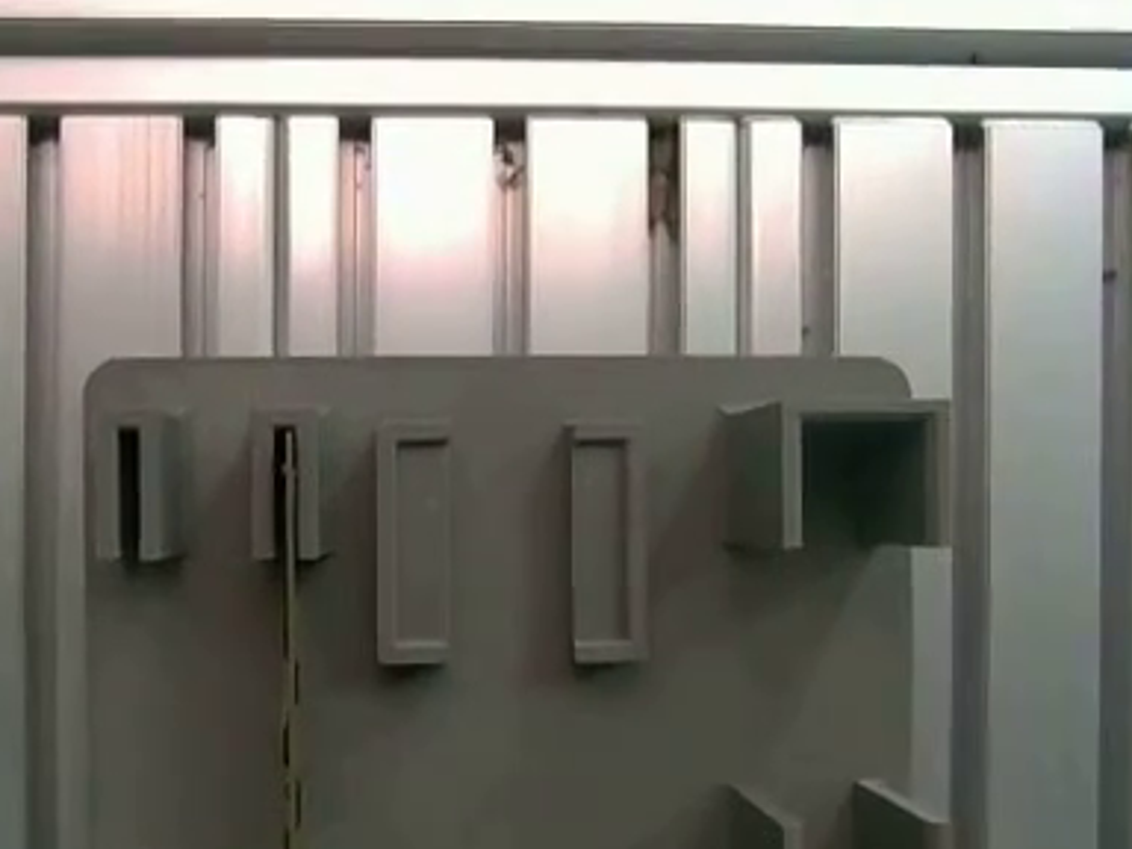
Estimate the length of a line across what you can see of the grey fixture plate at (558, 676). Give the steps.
Actual size ≈ 20.4 cm
Edge pixels: (91, 779), (905, 774)
Size in pixels = √((905 − 91)² + (779 − 774)²) = 814 px
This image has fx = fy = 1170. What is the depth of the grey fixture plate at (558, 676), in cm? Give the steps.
Depth = focal length × actual size ÷ size in pixels = 1170 × 20.4 ÷ 814 = 29.3 cm
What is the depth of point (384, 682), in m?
0.291
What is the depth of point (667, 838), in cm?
29.2
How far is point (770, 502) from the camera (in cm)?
26.1
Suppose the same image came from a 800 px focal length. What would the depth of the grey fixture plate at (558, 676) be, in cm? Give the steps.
Depth = focal length × actual size ÷ size in pixels = 800 × 20.4 ÷ 814 = 20.0 cm
